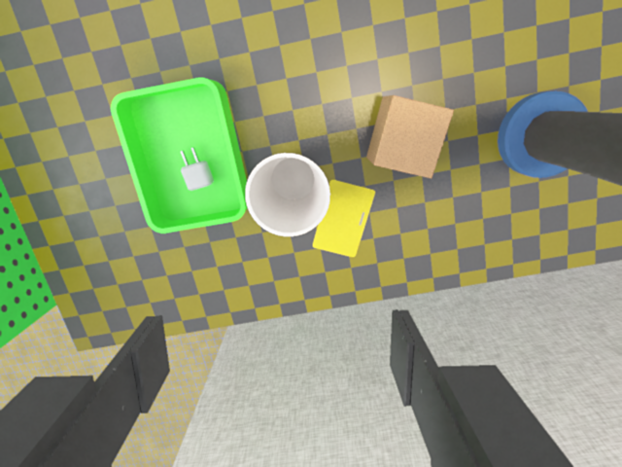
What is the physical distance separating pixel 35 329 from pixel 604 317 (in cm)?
194.4

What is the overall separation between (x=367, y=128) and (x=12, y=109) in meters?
0.394

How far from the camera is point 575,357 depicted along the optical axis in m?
0.801

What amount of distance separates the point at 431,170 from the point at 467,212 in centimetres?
10.7

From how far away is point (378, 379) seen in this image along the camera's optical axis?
853mm

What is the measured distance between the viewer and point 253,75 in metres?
0.418

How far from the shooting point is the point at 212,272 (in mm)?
491

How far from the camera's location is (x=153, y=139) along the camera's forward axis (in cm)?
43.8

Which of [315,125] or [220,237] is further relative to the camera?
[220,237]

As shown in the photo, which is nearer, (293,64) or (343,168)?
(293,64)

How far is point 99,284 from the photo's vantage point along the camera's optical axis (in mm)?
498

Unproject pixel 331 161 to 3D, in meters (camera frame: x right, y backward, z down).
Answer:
(0.024, -0.446, -0.082)

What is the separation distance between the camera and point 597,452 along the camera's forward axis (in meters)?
0.604

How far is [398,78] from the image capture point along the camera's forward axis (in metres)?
0.418

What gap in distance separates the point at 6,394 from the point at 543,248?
2.136 m

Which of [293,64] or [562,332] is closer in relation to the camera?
[293,64]

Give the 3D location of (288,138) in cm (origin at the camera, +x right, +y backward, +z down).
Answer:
(-2.6, -43.9, -10.6)
